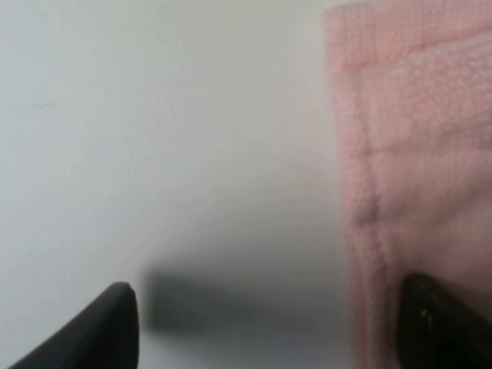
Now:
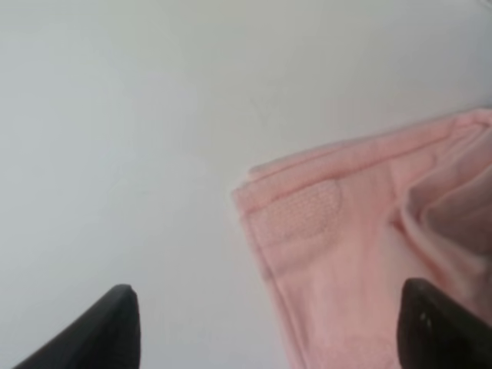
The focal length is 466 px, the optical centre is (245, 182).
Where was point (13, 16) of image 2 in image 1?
out of view
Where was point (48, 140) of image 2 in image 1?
out of view
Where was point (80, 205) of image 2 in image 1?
out of view
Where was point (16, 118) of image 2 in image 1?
out of view
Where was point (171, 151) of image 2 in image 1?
out of view
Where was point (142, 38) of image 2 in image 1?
out of view
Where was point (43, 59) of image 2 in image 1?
out of view
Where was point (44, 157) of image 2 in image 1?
out of view
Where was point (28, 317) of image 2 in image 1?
out of view
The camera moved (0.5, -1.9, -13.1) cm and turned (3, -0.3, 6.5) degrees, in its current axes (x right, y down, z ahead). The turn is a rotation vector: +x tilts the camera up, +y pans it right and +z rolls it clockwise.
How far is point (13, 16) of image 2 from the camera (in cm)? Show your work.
In image 1: out of view, so can't triangulate
Depth by eye ≈ 18.6 cm
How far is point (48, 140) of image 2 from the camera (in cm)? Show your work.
In image 1: out of view, so can't triangulate
Depth by eye ≈ 20.0 cm
